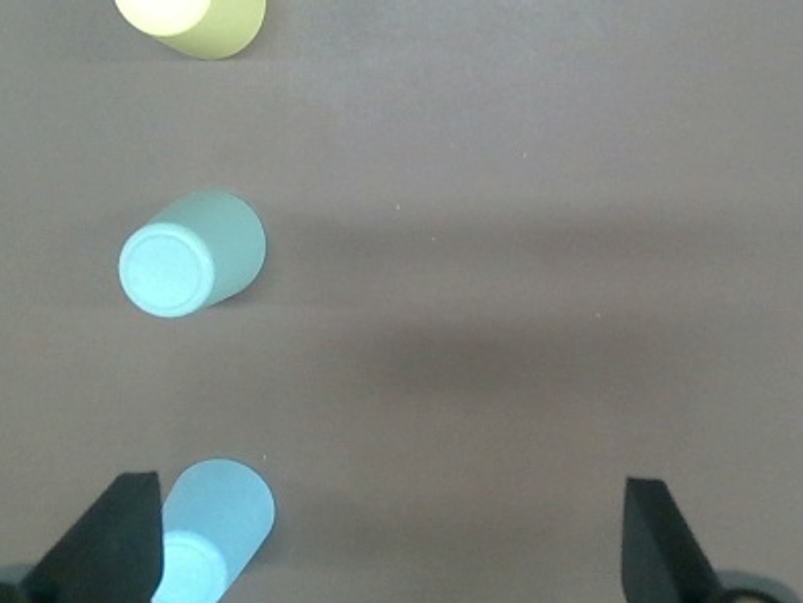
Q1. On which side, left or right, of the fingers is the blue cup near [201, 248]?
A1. I'd say left.

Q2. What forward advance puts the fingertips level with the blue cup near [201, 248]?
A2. 11.3 inches or so.

